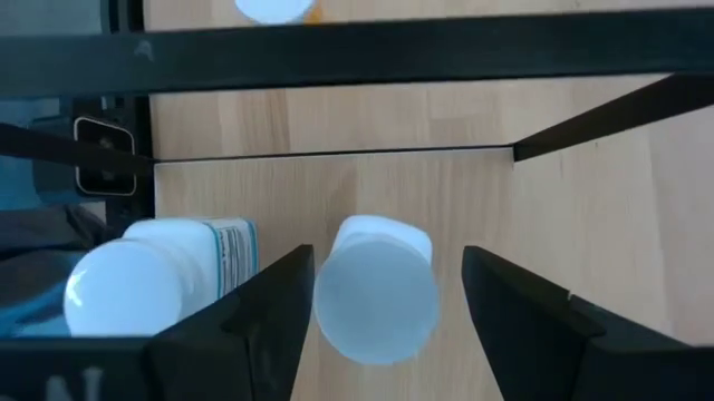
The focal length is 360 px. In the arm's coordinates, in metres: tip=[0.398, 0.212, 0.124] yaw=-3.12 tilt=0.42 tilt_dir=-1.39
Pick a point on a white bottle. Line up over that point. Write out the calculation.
White bottle: pixel (374, 292)
Going straight down, the gripper lands at: (393, 260)
Error right in the image ~ -0.006 m
Error up in the image ~ -0.010 m
Image right, in the arm's axes = (cos(yaw), sin(yaw)) = (cos(-3.12), sin(-3.12)) = (-1.000, -0.022)
Image up, in the arm's axes = (-sin(yaw), cos(yaw)) = (0.022, -1.000)
Move = error right * image right + error up * image up = -0.006 * (-1.000, -0.022) + (-0.010) * (0.022, -1.000) = (0.006, 0.010) m
Target = tip + move = (0.398, 0.212) + (0.006, 0.010) = (0.404, 0.222) m
Length of the move = sqrt(0.006**2 + 0.010**2) = 0.012 m
Lined up before moving (within 0.02 m)? 0.012 < 0.02, so yes
